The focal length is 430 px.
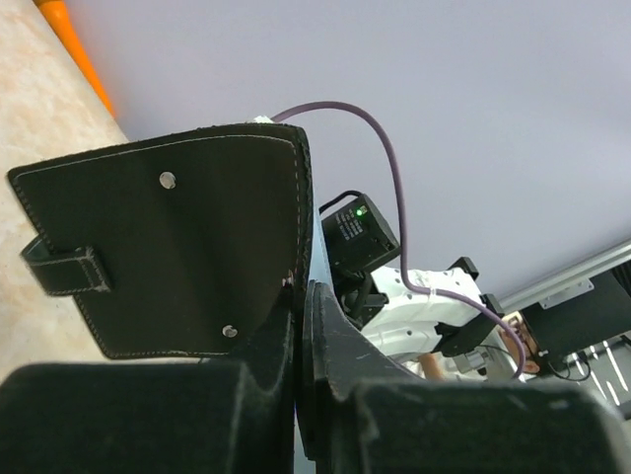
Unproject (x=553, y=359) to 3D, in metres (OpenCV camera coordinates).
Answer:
(0.517, 0.267, 0.927)

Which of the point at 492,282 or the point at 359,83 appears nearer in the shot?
the point at 359,83

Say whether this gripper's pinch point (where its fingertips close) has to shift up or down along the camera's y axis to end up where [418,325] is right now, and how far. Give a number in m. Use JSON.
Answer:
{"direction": "down", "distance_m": 0.093}

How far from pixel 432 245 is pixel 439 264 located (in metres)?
0.044

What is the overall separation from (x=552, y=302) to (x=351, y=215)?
0.787m

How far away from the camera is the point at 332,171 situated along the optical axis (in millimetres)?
791

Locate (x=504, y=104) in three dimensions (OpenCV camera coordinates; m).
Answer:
(0.326, -0.229, 0.738)

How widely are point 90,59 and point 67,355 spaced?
1.898ft

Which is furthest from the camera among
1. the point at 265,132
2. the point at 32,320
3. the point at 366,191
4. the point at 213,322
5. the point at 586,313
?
the point at 586,313

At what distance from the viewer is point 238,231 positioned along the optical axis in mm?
167

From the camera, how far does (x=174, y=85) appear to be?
75.7 cm

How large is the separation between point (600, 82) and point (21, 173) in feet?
2.780

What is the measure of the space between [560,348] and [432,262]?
1.190 ft

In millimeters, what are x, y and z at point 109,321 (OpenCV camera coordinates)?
(-99, 41, 203)

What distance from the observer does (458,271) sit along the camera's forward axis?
1.817ft

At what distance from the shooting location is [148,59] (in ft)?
2.444

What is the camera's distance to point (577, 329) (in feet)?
3.028

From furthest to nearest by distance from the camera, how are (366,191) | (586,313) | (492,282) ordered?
(586,313) > (492,282) > (366,191)

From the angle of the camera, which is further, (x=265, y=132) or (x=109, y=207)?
(x=109, y=207)

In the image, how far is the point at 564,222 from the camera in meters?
0.808

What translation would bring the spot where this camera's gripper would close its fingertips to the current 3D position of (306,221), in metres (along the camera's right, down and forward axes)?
(-0.001, -0.025, 0.000)

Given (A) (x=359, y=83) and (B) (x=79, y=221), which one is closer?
(B) (x=79, y=221)

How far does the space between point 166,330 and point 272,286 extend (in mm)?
63

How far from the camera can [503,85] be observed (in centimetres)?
72.8

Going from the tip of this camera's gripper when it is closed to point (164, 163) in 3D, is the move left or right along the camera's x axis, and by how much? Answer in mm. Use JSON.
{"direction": "left", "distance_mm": 53}

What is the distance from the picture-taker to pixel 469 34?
704mm

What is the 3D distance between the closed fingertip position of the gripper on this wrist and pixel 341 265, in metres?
0.218
